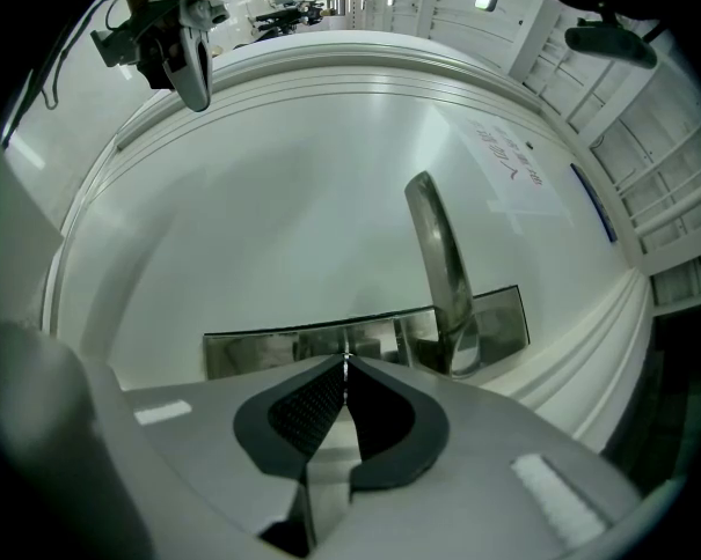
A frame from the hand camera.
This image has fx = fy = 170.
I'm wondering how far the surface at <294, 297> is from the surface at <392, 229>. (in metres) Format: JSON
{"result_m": 0.114}
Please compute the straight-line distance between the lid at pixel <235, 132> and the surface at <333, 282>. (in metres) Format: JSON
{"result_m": null}
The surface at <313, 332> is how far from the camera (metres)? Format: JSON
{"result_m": 0.142}
